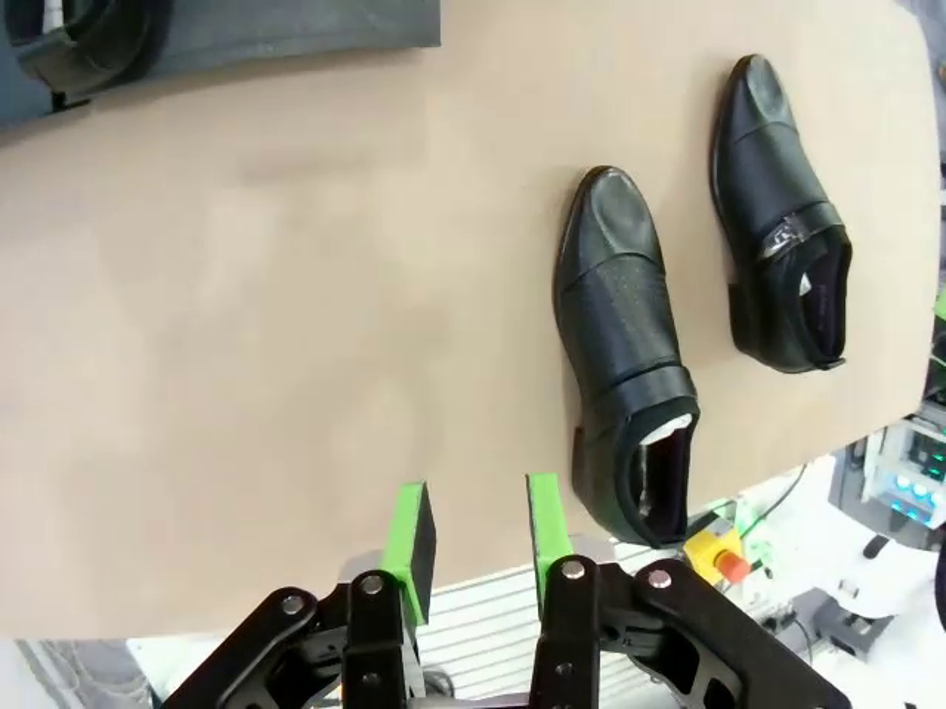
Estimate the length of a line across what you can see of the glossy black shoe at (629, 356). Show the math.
Physical span ≈ 7.6 cm
Edges: (570, 362), (679, 351)
Apparent span = √((679 - 570)² + (362 - 351)²) = 110 px
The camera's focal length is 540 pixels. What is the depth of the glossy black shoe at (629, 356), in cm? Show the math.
Depth = focal length · physical span / apparent span = 540 · 7.6 / 110 = 37.3 cm
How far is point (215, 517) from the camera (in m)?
0.348
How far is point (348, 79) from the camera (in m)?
0.302
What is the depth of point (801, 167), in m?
0.359
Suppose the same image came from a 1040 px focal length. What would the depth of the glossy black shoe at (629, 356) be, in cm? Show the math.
Depth = focal length · physical span / apparent span = 1040 · 7.6 / 110 = 71.9 cm
